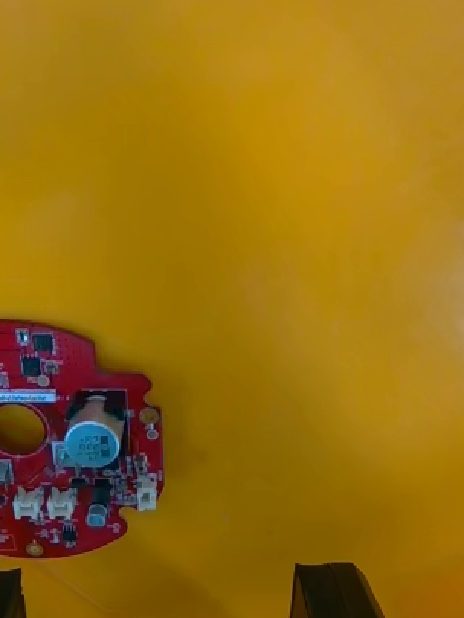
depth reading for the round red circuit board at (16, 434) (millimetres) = 182
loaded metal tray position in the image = Not in this picture
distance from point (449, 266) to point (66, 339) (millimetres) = 107
